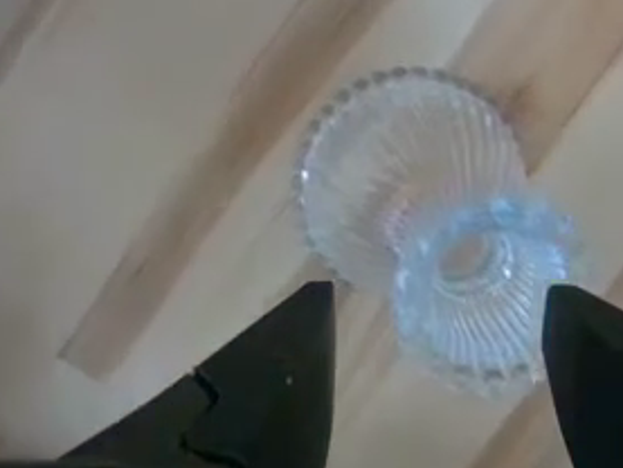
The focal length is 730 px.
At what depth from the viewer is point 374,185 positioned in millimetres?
210

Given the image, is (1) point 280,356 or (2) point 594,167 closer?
(1) point 280,356

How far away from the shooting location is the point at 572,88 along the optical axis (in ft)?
0.673

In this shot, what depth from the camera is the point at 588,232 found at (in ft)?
0.719

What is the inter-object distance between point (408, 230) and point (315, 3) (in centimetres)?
7.0

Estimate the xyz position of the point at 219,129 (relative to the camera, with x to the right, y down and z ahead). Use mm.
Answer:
(-25, -29, 202)

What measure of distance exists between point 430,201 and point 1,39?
123 mm

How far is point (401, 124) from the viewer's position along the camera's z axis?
20.5cm

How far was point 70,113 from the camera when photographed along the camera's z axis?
19.8 centimetres

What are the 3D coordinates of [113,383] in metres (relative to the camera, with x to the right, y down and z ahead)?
(-0.057, 0.043, 0.223)

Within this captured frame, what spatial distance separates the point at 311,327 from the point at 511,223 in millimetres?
137

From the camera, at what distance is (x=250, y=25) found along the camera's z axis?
19.4 cm

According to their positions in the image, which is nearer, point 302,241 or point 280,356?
point 280,356

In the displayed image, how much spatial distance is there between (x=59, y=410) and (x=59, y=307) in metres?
0.033

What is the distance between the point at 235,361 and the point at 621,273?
17.9 centimetres

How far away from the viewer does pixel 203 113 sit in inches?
7.89

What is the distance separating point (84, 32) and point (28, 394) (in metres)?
0.106

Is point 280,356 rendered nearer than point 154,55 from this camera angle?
Yes

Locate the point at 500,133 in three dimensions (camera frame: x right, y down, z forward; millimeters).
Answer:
(55, -29, 207)

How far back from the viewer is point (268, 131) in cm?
20.3

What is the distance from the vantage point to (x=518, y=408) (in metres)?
0.236
